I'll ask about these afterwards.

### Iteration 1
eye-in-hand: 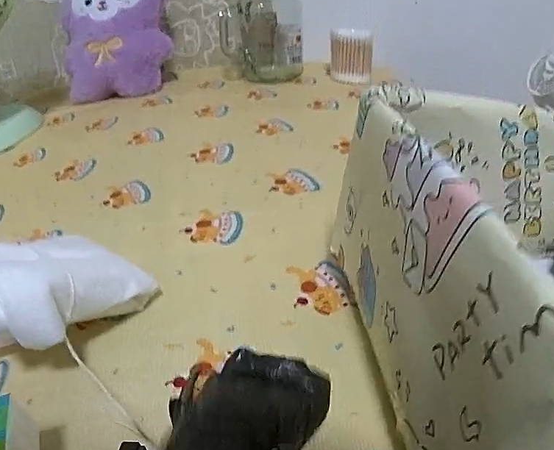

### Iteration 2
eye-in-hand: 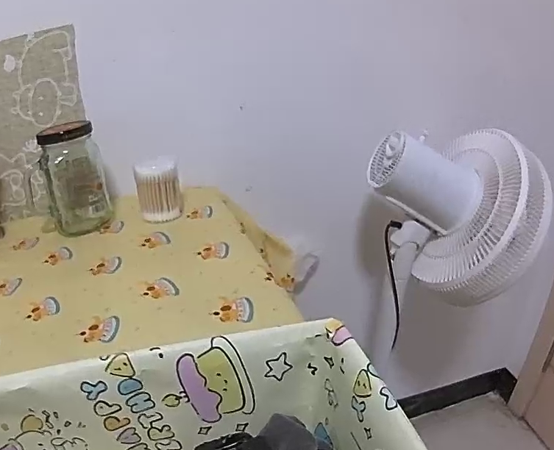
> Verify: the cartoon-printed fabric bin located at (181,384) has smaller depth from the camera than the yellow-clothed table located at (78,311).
yep
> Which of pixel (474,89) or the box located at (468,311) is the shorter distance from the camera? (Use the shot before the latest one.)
the box located at (468,311)
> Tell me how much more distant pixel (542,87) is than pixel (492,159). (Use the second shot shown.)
approximately 0.216m
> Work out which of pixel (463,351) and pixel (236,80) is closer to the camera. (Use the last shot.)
pixel (236,80)
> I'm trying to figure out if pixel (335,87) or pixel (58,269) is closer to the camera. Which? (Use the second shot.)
pixel (58,269)
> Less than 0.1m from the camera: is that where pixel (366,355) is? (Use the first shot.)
nope
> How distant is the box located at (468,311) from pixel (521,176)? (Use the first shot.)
approximately 0.139m
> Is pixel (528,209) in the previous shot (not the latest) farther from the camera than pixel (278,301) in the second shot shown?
nope
